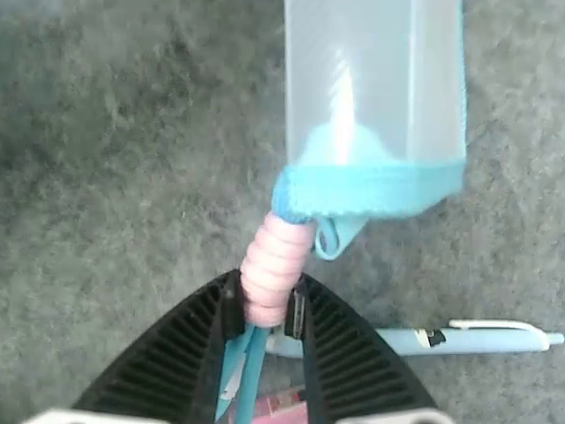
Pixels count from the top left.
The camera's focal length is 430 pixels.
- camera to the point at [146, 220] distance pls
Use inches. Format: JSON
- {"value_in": 6.9}
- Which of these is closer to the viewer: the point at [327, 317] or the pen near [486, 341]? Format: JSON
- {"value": "point at [327, 317]"}
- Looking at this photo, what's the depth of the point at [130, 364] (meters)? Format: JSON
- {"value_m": 0.090}
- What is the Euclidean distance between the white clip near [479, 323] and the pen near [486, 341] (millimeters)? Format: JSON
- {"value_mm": 8}
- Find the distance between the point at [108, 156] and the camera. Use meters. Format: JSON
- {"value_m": 0.171}
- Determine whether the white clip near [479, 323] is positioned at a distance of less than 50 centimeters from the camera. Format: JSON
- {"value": true}
